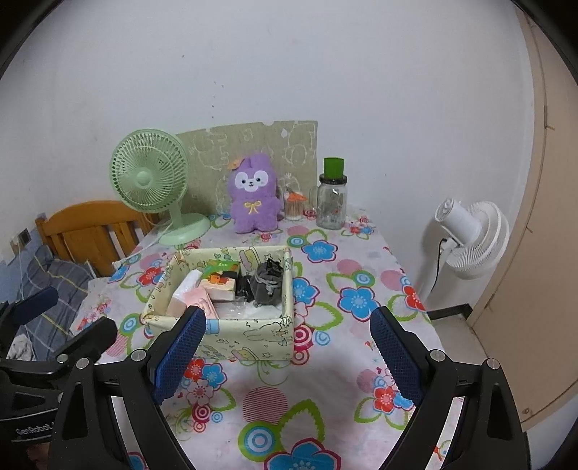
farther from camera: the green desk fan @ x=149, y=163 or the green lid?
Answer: Of the green desk fan @ x=149, y=163 and the green lid, the one sitting further away is the green lid.
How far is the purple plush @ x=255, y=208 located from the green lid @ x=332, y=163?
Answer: The 3D distance between the purple plush @ x=255, y=208 and the green lid @ x=332, y=163 comes to 22.3cm.
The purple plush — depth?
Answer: The depth at the purple plush is 56.5cm.
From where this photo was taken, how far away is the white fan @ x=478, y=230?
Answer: From the lens, the white fan @ x=478, y=230 is about 51.6cm away.
